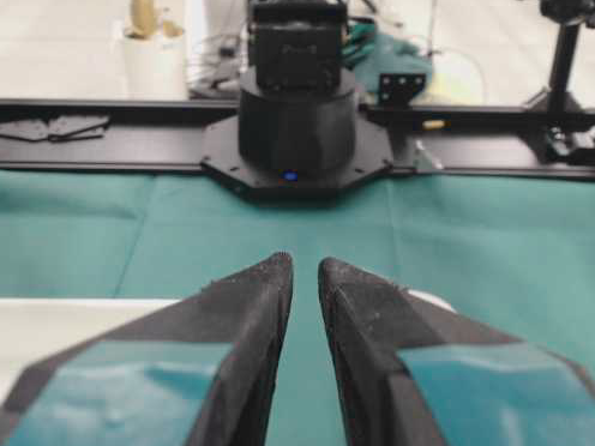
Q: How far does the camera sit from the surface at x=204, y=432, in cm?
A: 8.4 cm
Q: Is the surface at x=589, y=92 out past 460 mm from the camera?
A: Yes
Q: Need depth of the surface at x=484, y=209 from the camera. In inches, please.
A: 29.5 in
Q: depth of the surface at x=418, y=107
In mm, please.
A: 886 mm
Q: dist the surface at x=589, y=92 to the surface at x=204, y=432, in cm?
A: 109.8 cm
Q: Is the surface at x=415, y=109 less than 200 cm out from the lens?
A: Yes
